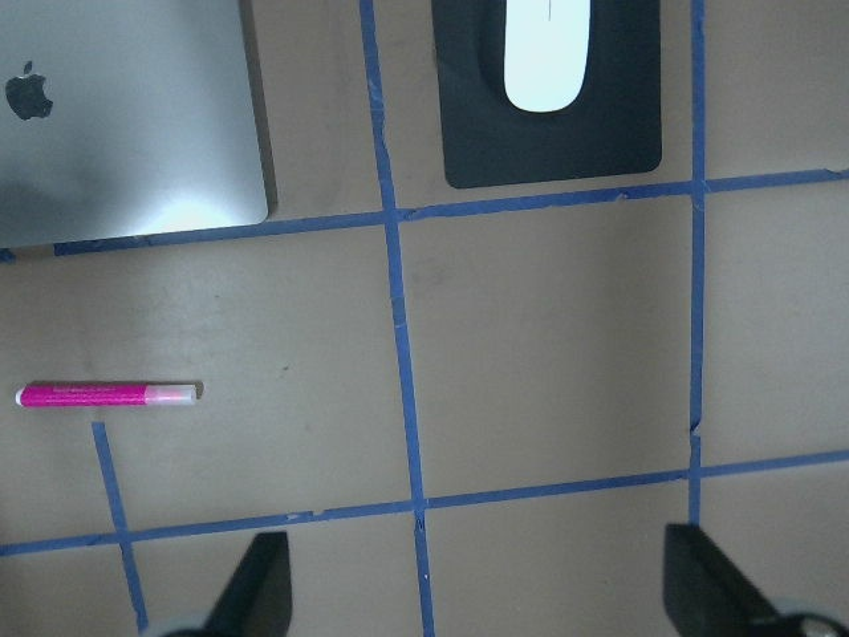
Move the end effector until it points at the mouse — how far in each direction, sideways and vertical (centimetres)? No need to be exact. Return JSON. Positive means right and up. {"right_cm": 7, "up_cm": 22}
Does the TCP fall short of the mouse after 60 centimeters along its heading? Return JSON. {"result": false}
